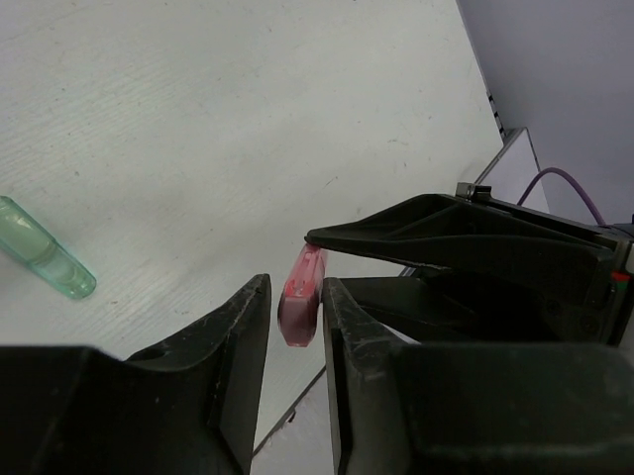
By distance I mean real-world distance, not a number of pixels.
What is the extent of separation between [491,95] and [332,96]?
1.202 feet

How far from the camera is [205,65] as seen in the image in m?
0.332

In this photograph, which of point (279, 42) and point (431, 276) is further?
point (279, 42)

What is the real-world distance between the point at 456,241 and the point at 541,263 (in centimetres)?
3.3

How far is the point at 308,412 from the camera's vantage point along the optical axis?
0.414 m

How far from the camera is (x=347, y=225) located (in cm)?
20.1

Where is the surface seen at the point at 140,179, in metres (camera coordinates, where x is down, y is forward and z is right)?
(-0.049, 0.305, -0.134)

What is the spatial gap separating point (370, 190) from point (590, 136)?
41.0 centimetres

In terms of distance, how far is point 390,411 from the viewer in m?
0.040

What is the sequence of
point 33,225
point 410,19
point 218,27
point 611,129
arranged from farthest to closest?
point 611,129 > point 410,19 > point 218,27 > point 33,225

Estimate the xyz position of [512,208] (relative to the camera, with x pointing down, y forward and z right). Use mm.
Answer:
(-16, 190, 100)

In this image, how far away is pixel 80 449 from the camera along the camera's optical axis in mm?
37

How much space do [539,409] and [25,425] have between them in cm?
4.1

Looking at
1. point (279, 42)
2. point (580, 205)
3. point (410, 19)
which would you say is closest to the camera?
point (279, 42)

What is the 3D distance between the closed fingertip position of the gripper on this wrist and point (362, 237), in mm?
50

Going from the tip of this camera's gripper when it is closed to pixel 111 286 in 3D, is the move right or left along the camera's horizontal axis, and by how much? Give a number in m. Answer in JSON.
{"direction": "left", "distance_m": 0.146}

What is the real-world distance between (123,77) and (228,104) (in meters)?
0.087

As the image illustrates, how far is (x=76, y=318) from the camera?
28.3 cm

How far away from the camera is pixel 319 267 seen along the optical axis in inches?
6.75

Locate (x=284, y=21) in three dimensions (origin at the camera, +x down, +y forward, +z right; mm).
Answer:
(-216, 378, -24)

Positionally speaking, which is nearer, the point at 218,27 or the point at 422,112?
the point at 218,27

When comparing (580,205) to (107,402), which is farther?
(580,205)

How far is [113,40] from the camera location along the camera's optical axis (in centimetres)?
28.9

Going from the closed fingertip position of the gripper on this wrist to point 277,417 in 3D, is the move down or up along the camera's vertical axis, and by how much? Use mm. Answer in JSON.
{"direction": "down", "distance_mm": 161}

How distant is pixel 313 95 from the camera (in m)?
0.403

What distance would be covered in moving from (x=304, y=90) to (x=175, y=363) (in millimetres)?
373

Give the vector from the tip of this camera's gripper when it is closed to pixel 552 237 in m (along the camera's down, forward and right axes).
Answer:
(-0.018, 0.005, 0.102)
